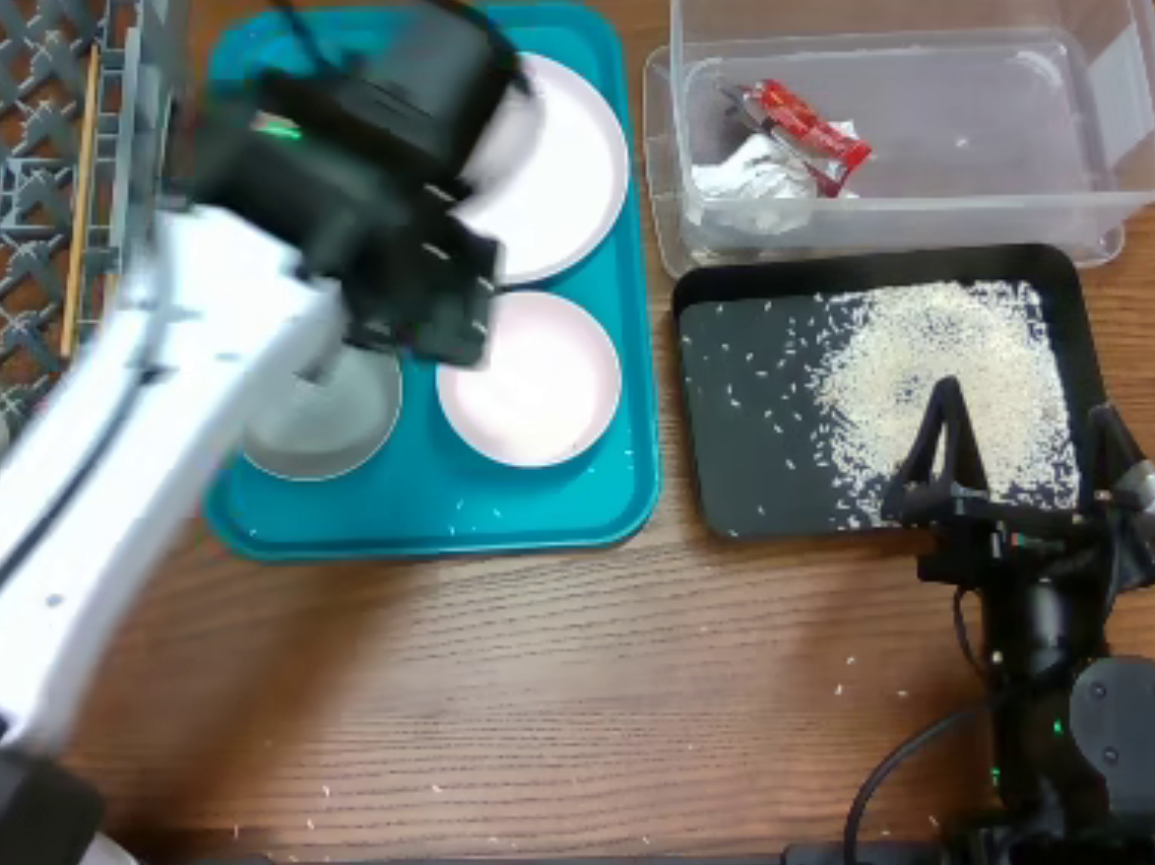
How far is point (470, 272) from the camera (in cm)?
66.4
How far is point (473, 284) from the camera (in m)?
0.664
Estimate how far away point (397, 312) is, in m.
0.640
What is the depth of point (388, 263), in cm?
49.3
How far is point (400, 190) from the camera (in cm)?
46.7
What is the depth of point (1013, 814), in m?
0.703
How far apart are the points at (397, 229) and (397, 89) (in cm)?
7.0
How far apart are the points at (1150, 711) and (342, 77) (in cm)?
42.6
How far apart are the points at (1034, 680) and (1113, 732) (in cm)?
9.1
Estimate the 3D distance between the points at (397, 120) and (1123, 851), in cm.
47.6
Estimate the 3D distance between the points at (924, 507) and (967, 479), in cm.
2.5
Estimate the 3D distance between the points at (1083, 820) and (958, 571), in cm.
13.7
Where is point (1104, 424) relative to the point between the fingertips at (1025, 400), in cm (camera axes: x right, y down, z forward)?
4.5, 1.3, 0.5
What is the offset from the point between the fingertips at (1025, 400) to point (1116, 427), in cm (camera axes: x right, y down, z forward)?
4.7, 1.4, -0.5
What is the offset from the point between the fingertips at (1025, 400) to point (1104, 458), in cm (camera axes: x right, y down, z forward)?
4.5, 3.2, 0.6
